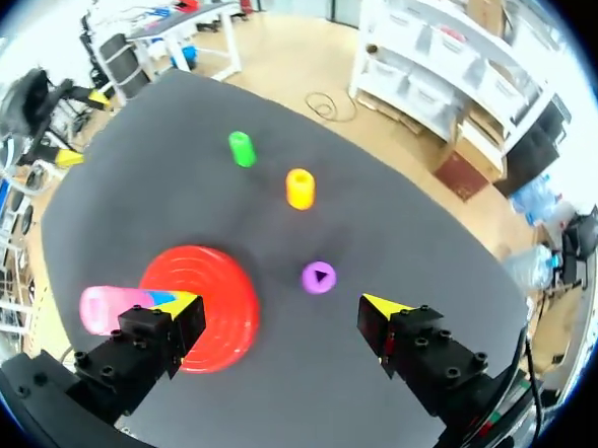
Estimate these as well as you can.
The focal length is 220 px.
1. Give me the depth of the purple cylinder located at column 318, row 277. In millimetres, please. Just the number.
216
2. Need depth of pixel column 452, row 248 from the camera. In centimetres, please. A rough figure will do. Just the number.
26
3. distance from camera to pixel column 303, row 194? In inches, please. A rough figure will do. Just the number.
10
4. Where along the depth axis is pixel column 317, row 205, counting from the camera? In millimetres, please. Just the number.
290
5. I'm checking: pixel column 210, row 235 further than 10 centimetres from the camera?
yes
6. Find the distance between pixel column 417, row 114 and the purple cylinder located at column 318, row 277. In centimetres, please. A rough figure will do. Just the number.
150
